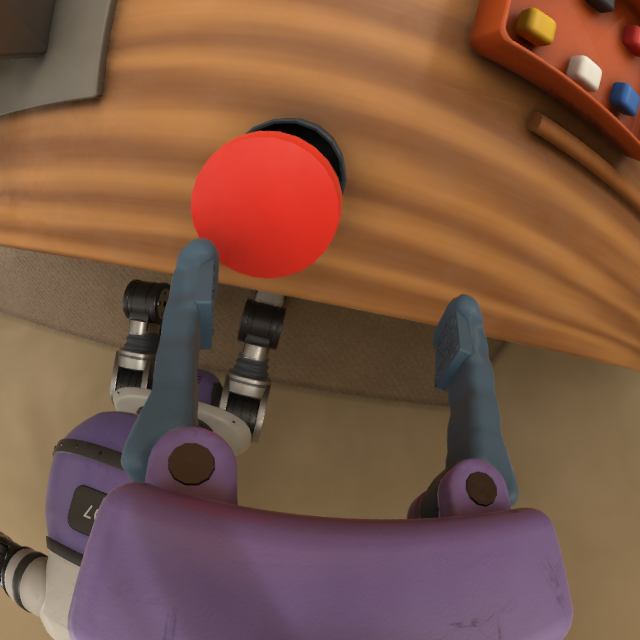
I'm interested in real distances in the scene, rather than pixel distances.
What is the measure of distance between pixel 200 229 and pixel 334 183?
6.3 cm

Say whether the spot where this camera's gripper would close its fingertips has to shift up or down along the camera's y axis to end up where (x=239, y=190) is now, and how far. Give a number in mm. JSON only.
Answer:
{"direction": "up", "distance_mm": 40}

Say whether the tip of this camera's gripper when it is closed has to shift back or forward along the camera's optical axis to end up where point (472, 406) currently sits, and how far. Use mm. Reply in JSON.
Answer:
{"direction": "back", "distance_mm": 50}

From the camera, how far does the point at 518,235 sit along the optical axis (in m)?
0.235

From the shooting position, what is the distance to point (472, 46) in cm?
14.0

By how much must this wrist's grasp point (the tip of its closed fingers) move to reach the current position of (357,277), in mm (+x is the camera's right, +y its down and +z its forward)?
(26, -25, 135)

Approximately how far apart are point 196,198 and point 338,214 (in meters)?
0.062

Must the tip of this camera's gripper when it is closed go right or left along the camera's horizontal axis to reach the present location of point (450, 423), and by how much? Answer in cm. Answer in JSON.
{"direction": "right", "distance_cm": 3.7}

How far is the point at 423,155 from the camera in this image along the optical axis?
20.3 cm

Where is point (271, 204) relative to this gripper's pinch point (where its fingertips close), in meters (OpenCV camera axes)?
(-0.026, -0.035, -0.014)

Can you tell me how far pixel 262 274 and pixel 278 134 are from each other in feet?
0.212

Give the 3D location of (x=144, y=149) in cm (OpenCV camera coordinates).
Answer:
(-14.2, -13.8, 19.9)

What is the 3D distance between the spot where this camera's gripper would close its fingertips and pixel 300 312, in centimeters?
109.3

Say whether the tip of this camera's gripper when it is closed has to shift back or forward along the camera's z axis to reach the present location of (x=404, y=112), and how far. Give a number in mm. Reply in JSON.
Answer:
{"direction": "forward", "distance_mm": 49}

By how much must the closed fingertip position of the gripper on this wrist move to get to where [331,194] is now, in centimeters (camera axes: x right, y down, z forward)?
(-0.2, -3.9, -1.4)

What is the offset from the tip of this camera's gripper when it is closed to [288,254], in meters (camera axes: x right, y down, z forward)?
(-0.021, -0.017, 0.001)

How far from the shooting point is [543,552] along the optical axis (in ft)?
0.117

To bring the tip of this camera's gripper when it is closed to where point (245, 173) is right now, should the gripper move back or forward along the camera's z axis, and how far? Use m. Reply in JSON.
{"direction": "back", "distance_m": 0.022}

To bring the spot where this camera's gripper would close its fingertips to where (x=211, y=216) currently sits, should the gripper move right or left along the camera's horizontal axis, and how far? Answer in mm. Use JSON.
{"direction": "left", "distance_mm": 54}

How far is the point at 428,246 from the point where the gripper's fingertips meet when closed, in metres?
0.151
